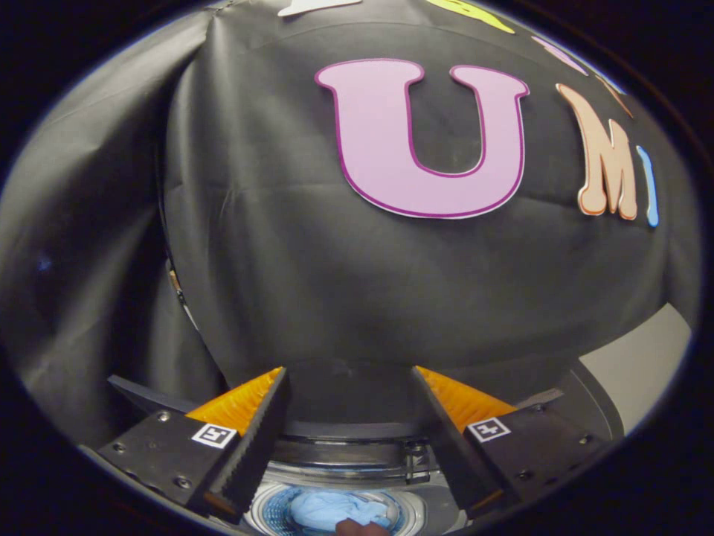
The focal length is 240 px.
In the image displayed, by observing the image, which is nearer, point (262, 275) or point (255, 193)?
point (255, 193)

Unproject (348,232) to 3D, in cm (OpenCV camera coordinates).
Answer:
(-1.2, -5.8, 34.7)

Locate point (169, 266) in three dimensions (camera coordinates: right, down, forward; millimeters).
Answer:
(-278, -6, 284)

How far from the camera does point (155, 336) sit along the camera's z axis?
0.25 meters

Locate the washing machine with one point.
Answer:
(346, 465)

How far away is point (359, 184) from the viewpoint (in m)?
0.32

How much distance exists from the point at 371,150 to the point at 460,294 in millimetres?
287

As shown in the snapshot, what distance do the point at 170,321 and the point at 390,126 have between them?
1.466ft

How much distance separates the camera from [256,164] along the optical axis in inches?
11.65

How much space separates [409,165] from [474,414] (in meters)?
0.32

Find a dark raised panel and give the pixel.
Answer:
(354, 430)

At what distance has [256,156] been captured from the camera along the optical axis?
0.29 metres

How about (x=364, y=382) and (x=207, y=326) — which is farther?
(x=364, y=382)

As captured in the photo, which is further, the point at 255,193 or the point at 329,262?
the point at 329,262

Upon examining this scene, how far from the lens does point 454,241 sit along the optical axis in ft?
1.12

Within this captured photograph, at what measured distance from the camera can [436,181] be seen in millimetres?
304

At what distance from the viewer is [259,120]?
268 millimetres

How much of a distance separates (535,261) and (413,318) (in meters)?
0.24

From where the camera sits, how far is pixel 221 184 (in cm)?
28.2

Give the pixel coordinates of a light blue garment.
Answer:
[335,510]
